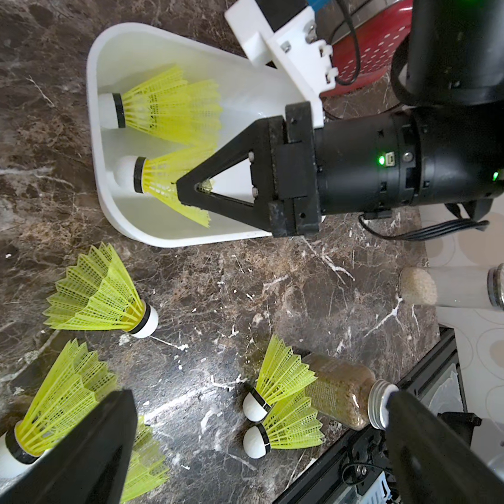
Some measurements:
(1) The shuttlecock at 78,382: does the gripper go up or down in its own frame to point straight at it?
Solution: Down.
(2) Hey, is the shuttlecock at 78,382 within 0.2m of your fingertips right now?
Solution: Yes.
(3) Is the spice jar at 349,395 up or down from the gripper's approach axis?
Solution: Down.
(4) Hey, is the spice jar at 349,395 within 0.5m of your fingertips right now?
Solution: Yes.
